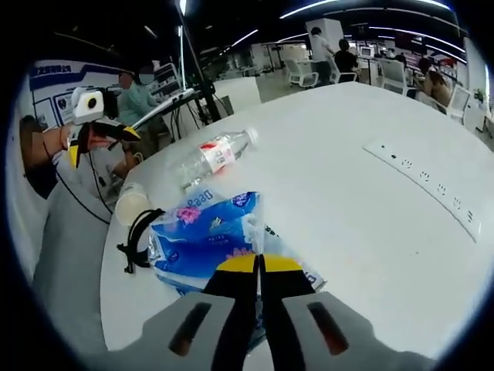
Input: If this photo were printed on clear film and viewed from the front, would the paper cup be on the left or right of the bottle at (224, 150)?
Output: Left
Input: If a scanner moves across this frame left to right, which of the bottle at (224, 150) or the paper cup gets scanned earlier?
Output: The paper cup
